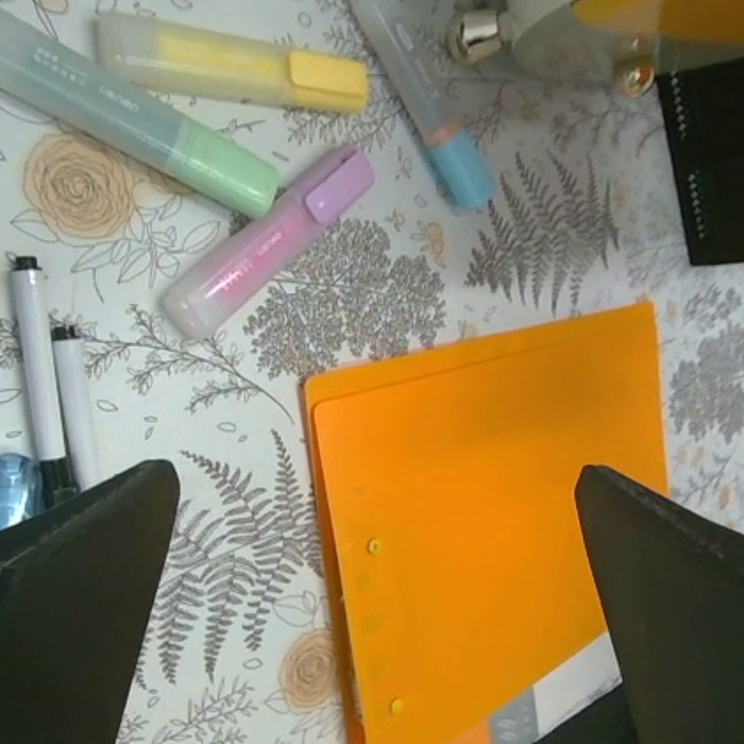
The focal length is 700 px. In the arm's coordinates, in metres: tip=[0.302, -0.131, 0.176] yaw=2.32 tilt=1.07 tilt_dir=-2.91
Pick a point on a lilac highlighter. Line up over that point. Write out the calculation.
Lilac highlighter: pixel (241, 265)
Spot straight below the gripper: (110, 438)
Offset right in the image ≈ 0.046 m
Offset up in the image ≈ 0.068 m
Image right, in the arm's axes = (cos(yaw), sin(yaw)) = (cos(2.32), sin(2.32)) = (-0.681, 0.732)
Image up, in the arm's axes = (-sin(yaw), cos(yaw)) = (-0.732, -0.681)
Move = offset right · image right + offset up · image up = 0.046 · (-0.681, 0.732) + 0.068 · (-0.732, -0.681) = (-0.081, -0.013) m
Goal = tip + move = (0.302, -0.131) + (-0.081, -0.013) = (0.221, -0.144) m
Distance to move = √((-0.081)² + (-0.013)²) = 0.082 m
Lined up before the move (within 0.02 m)? 0.082 ≥ 0.02, so no
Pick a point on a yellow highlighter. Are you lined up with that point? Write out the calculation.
Yellow highlighter: pixel (158, 53)
Spot straight below the gripper: (110, 438)
Offset right in the image ≈ 0.010 m
Offset up in the image ≈ 0.143 m
Image right, in the arm's axes = (cos(yaw), sin(yaw)) = (cos(2.32), sin(2.32)) = (-0.681, 0.732)
Image up, in the arm's axes = (-sin(yaw), cos(yaw)) = (-0.732, -0.681)
Move = offset right · image right + offset up · image up = 0.010 · (-0.681, 0.732) + 0.143 · (-0.732, -0.681) = (-0.111, -0.090) m
Goal = tip + move = (0.302, -0.131) + (-0.111, -0.090) = (0.191, -0.221) m
Distance to move = √((-0.111)² + (-0.090)²) = 0.143 m
Lined up (within 0.02 m)? 0.143 ≥ 0.02, so no
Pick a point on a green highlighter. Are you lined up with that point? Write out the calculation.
Green highlighter: pixel (0, 48)
Spot straight below the gripper: (110, 438)
Offset right in the image ≈ -0.042 m
Offset up in the image ≈ 0.129 m
Image right, in the arm's axes = (cos(yaw), sin(yaw)) = (cos(2.32), sin(2.32)) = (-0.681, 0.732)
Image up, in the arm's axes = (-sin(yaw), cos(yaw)) = (-0.732, -0.681)
Move = offset right · image right + offset up · image up = -0.042 · (-0.681, 0.732) + 0.129 · (-0.732, -0.681) = (-0.066, -0.119) m
Goal = tip + move = (0.302, -0.131) + (-0.066, -0.119) = (0.236, -0.250) m
Distance to move = √((-0.066)² + (-0.119)²) = 0.136 m
Lined up (within 0.02 m)? 0.136 ≥ 0.02, so no
